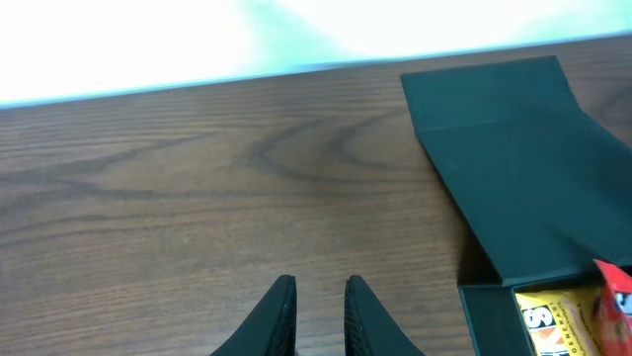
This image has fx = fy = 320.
sideways move needed to align with the yellow snack packet near (556, 311)? Tell me briefly. 18.4 centimeters to the right, approximately.
In the wrist cam view, is the yellow snack packet near (556, 311) up or down from where the gripper points, and by how much? Tell me briefly. It's 12.7 centimeters down.
Quick check: fingertips to the yellow snack packet near (556, 311), along the approach axis, how far? Tell me briefly. 10.5 centimeters or so.
